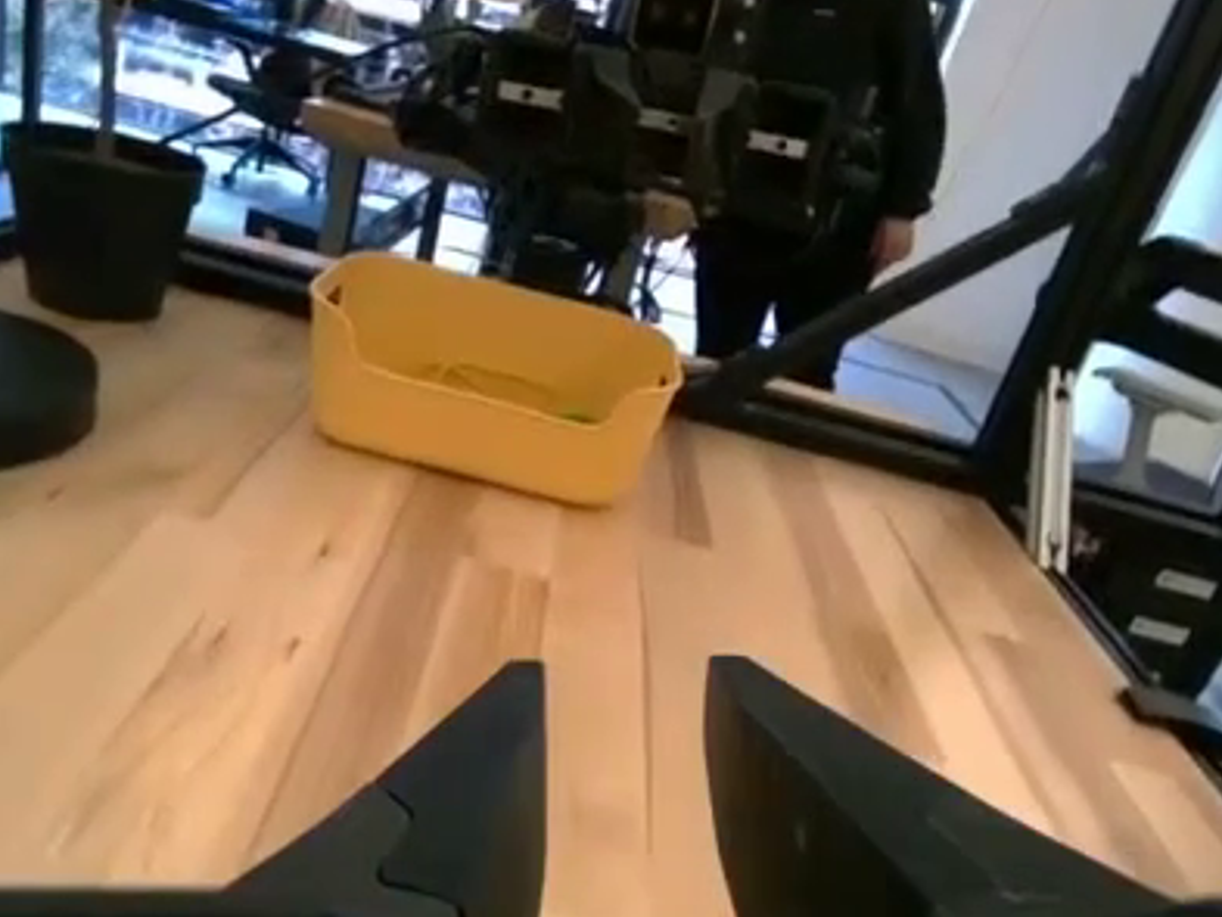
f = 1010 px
To fit around the shallow yellow-orange plastic bin, the fingers should spread 19 cm.
The z-distance from the camera to the shallow yellow-orange plastic bin is 53 cm.
